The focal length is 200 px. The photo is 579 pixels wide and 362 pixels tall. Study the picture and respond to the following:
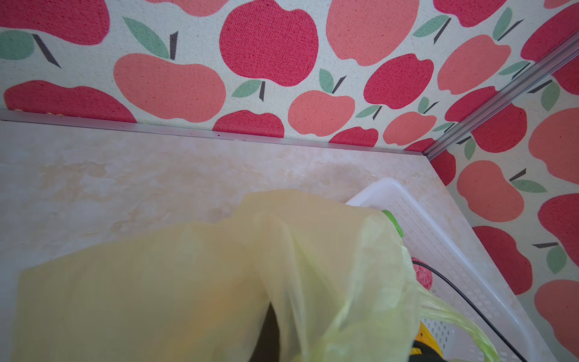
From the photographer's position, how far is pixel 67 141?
0.34m

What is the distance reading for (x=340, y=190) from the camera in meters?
0.51

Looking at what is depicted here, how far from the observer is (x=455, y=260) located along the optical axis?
388mm

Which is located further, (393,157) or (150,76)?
(393,157)

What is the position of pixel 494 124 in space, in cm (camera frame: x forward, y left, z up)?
(62.9, -65.1, 15.2)

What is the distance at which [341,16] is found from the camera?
36.0 cm

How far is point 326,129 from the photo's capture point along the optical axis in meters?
0.58

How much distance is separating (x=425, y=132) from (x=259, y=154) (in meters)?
0.60

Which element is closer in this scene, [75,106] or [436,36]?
[75,106]

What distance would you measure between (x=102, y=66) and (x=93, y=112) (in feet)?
0.35

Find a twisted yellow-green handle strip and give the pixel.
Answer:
(451,317)

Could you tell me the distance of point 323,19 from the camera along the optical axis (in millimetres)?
357

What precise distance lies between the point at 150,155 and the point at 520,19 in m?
0.82

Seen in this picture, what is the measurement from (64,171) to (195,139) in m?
0.21

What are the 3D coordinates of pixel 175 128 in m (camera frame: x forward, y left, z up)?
(0.450, 0.242, 0.101)

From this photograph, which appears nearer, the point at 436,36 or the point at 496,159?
the point at 436,36

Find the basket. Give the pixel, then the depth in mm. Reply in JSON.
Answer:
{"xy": [438, 238], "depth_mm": 399}

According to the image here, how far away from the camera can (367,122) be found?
59.6cm

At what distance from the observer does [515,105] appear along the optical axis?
0.59 meters
